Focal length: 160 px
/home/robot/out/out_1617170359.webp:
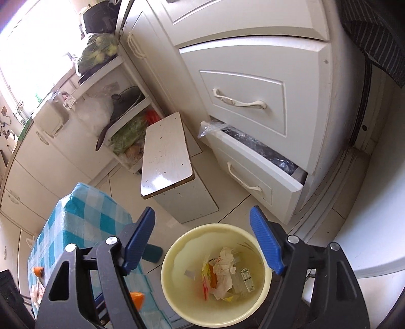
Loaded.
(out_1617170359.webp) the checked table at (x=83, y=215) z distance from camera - 29.2 centimeters
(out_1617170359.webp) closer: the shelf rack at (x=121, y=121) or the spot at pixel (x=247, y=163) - the spot at pixel (x=247, y=163)
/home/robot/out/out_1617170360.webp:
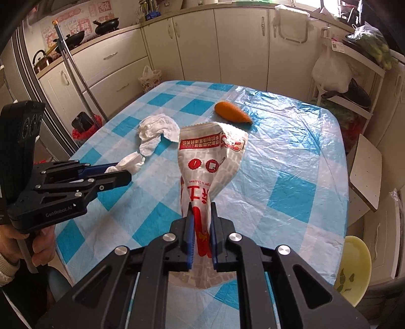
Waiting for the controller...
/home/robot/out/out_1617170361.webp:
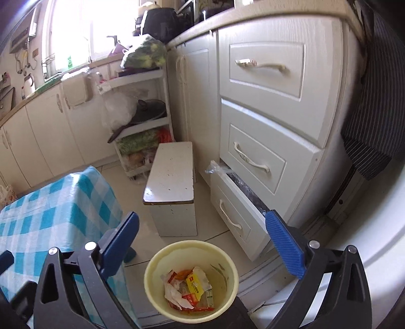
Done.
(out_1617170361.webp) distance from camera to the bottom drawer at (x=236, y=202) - 46.1 centimeters
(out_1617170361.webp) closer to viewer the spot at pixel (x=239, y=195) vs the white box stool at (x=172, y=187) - the spot at pixel (x=239, y=195)
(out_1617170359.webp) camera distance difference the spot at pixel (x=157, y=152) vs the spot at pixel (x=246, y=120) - 21.7 centimeters
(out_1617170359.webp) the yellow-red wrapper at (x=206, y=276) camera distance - 37.4 centimeters
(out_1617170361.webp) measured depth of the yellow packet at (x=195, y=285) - 37.0 centimeters
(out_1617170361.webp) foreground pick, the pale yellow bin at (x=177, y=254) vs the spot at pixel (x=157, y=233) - the pale yellow bin at (x=177, y=254)
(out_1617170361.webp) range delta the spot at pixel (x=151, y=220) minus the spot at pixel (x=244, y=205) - 29.7 centimeters
